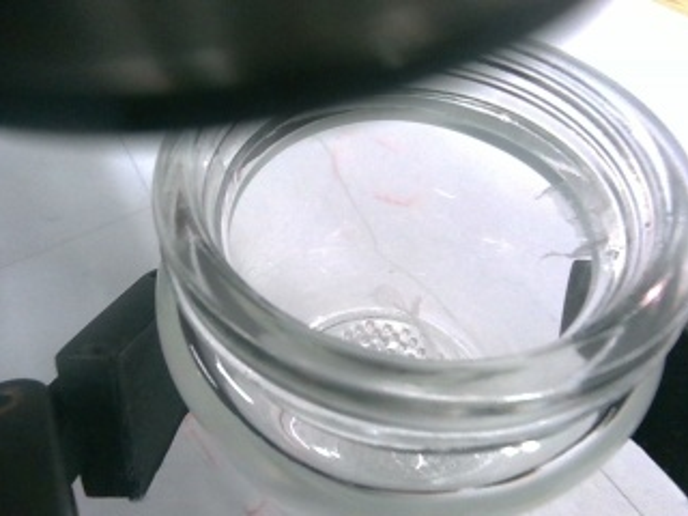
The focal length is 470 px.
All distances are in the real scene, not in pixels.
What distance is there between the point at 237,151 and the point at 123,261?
13.2 centimetres

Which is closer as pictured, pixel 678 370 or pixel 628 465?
pixel 678 370

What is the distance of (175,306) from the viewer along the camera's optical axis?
77 millimetres

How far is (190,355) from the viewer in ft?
0.243

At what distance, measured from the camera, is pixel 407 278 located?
0.212m

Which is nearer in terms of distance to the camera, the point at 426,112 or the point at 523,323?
the point at 426,112

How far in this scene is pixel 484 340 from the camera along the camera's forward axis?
0.195m

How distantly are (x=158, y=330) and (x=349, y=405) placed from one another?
33 millimetres

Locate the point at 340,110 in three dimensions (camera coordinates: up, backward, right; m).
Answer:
(0.044, -0.141, -0.001)

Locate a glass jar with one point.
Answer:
[431, 280]

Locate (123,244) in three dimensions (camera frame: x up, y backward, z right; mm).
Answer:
(7, -229, -108)

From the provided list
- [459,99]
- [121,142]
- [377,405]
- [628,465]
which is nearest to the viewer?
[377,405]

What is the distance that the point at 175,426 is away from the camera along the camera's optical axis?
0.081 m

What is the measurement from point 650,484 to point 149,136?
29.2cm

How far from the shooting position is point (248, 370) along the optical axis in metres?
0.069

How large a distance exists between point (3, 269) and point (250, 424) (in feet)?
0.698

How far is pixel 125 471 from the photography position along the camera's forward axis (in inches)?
2.70

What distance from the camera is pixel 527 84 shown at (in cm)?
12.9
